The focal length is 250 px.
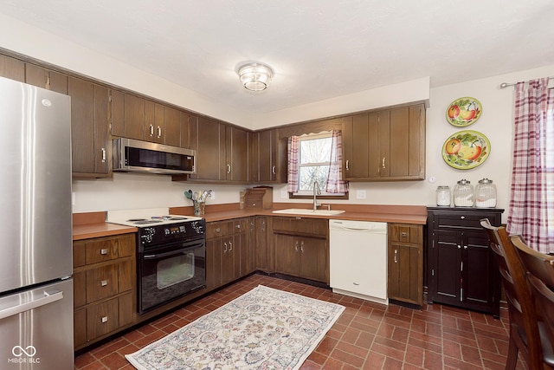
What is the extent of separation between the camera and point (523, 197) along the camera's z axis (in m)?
2.58

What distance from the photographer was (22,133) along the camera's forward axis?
140 centimetres

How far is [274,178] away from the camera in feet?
13.0

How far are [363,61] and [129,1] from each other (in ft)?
6.45

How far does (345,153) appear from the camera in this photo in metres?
3.35

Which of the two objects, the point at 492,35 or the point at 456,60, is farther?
the point at 456,60

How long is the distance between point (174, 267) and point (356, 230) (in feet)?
6.49

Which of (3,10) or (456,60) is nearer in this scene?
(3,10)

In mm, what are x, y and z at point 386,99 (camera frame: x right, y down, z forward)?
(1318, -1032, 3047)

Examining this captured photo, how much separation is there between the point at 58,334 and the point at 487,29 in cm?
366

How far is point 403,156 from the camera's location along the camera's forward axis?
2.96 m

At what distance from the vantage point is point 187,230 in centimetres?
261

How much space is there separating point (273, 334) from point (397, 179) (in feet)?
7.11

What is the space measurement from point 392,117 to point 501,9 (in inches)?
53.3

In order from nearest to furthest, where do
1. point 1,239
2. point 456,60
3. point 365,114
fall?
point 1,239 < point 456,60 < point 365,114

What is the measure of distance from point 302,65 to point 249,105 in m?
1.38

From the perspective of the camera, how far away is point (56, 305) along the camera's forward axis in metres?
1.55

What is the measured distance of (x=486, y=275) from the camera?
2.46 m

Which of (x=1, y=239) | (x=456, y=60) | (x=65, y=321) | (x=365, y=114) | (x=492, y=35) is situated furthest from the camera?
(x=365, y=114)

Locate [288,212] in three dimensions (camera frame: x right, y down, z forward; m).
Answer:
(0.16, 0.38, 3.51)

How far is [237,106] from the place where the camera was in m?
3.76

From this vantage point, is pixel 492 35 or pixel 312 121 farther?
pixel 312 121

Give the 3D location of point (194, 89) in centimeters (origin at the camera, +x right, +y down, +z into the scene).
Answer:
(-103, -118, 314)
